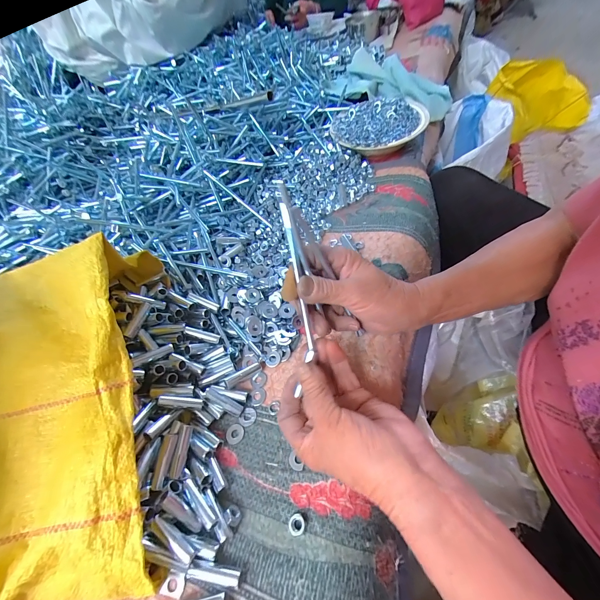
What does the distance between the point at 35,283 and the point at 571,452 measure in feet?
1.824

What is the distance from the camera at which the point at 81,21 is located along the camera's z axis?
0.645m

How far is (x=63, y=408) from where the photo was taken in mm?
251

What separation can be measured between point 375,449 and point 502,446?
30.9 cm

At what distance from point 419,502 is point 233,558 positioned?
0.158m

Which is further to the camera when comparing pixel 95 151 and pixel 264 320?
pixel 95 151

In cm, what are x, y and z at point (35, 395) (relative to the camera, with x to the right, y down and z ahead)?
(-23.9, 8.6, 25.6)

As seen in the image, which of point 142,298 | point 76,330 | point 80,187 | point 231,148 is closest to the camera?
point 76,330

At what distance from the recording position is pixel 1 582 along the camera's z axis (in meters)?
0.203

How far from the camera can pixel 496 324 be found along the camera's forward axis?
0.392 m

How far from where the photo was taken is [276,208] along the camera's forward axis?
462 mm

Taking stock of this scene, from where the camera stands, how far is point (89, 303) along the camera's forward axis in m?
0.249

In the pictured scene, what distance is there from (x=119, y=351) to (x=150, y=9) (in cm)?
71.3

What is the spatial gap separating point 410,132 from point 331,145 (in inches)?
5.30

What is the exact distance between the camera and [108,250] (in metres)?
0.293

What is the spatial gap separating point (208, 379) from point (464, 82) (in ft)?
4.111

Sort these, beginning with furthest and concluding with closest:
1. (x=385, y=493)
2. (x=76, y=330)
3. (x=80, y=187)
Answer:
(x=80, y=187), (x=76, y=330), (x=385, y=493)

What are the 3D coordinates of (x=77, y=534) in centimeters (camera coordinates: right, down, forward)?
(-15.4, 16.1, 19.6)

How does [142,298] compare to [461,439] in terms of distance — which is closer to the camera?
[142,298]

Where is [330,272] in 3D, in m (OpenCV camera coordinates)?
(0.028, -0.026, 0.265)

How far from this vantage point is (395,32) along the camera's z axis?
0.893 m

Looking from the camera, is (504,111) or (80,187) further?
(504,111)

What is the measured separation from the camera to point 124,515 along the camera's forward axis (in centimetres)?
20.1
